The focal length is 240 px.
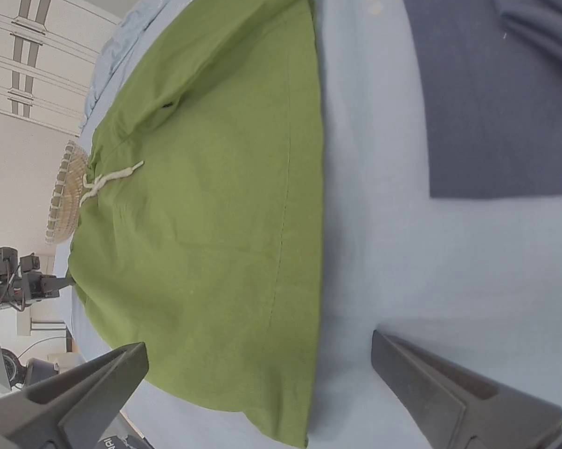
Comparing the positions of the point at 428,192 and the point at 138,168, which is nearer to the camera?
the point at 428,192

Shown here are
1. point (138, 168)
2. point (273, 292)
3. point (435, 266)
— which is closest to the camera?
point (435, 266)

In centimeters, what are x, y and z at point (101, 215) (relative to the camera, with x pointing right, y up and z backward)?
(-25.7, 1.4, -29.1)

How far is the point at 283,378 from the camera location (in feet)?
0.315

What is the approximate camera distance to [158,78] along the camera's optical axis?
0.652 ft

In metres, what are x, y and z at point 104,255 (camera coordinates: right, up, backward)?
(-0.221, -0.039, -0.255)

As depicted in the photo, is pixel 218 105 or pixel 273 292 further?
pixel 218 105

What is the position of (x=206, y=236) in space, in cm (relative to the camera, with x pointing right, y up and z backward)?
(-4.9, -0.8, -15.5)

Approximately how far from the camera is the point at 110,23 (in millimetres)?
902

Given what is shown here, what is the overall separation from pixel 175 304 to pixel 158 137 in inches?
7.43

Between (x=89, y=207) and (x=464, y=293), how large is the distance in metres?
0.439

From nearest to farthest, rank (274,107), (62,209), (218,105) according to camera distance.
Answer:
(274,107) < (218,105) < (62,209)

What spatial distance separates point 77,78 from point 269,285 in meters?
2.115

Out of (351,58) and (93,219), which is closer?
(351,58)

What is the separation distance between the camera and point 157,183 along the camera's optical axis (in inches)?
8.58

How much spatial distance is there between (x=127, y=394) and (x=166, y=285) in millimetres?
115

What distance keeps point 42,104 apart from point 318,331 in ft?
8.579

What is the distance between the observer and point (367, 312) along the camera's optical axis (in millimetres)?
89

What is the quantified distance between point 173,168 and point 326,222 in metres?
0.158

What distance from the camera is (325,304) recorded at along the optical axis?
10.0 centimetres

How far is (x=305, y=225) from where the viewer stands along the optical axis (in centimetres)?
11.0

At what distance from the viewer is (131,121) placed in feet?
0.731

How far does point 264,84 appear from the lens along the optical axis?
0.490 ft
